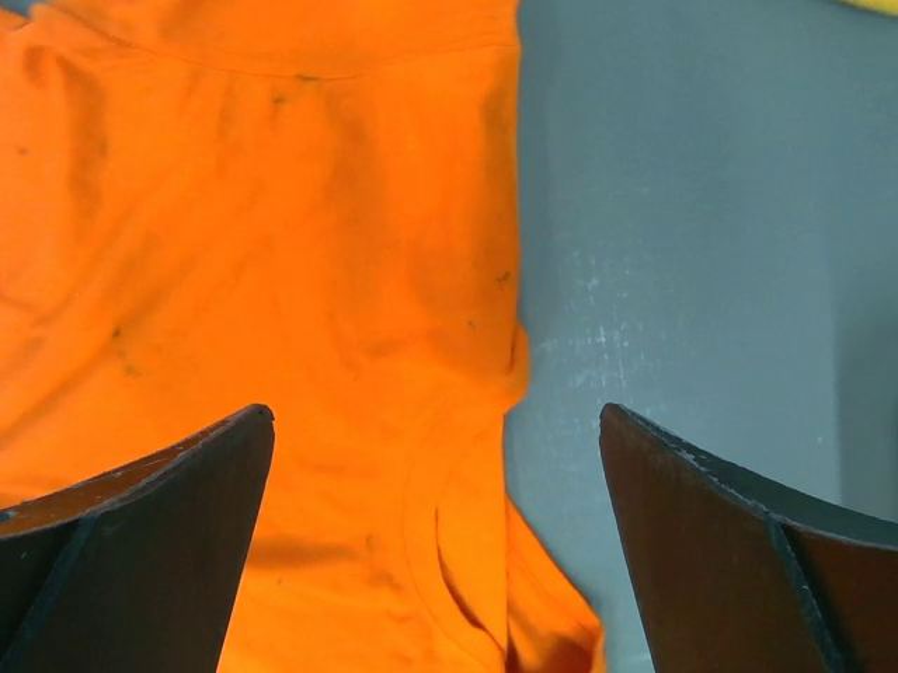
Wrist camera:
**How far left/right must the TCP travel to sit in line with the orange cloth at pixel (257,195)?**
2.8 inches left

**Moving forward 9.8 inches along where it's aimed, does the hand stay short of the orange cloth at pixel (257,195)?**
nope

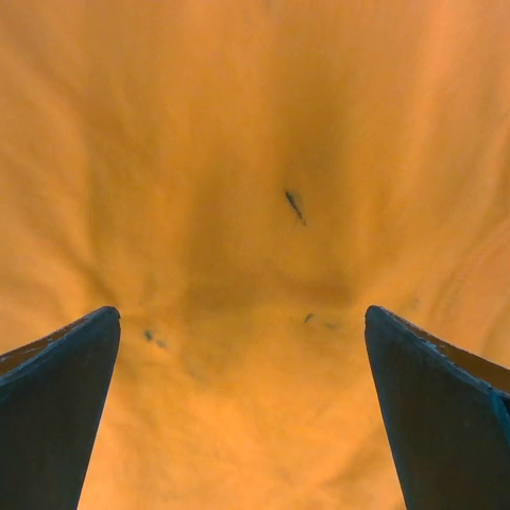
**Moving forward 2.2 inches along where it's aimed, does the hand stay short of the fabric at pixel (245,172)?**
nope

